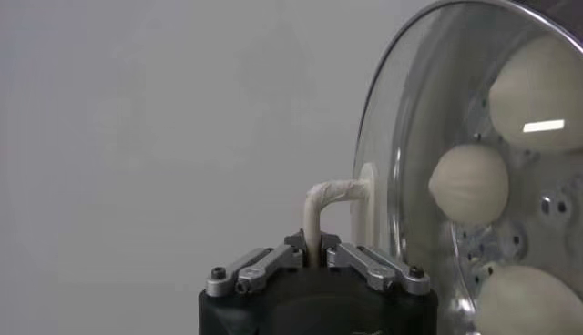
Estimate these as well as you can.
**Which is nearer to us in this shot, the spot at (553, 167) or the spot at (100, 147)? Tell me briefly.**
Closer: the spot at (553, 167)

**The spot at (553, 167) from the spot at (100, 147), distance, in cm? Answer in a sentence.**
It's about 58.7 cm.

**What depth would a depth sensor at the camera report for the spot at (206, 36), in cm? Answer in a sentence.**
The spot at (206, 36) sits about 49.0 cm away.

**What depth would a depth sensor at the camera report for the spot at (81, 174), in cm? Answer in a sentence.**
That's 49.8 cm.

